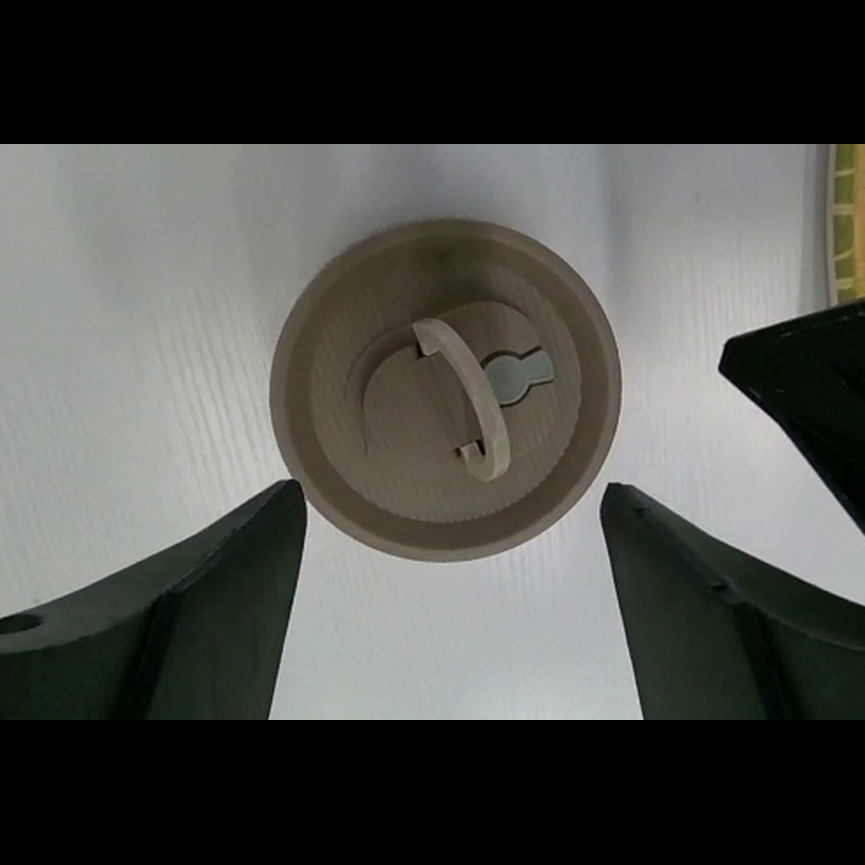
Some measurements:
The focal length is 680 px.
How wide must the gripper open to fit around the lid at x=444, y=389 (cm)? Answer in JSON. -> {"result_cm": 11.2}
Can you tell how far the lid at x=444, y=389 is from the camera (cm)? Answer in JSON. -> {"result_cm": 22.0}
